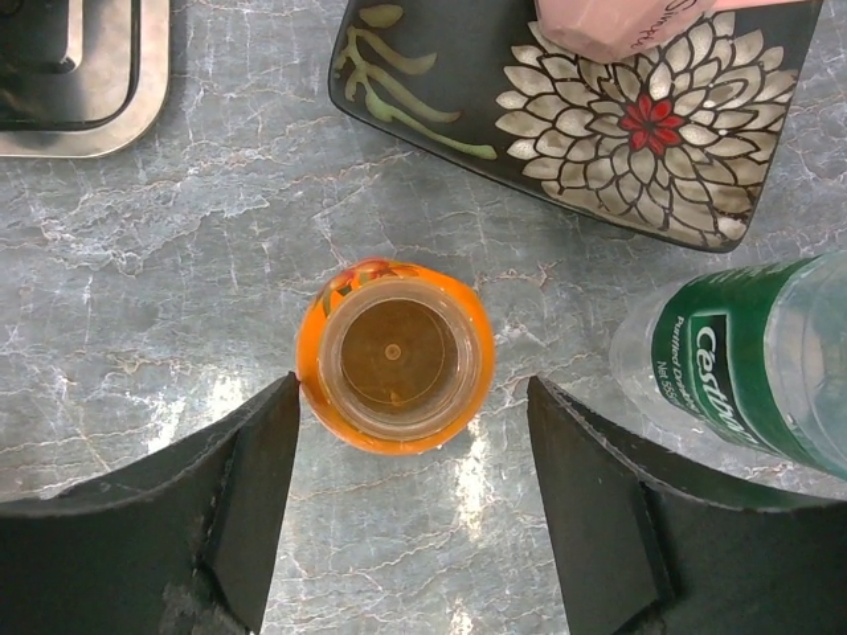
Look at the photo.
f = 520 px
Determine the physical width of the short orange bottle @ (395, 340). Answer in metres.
Approx. 0.056m
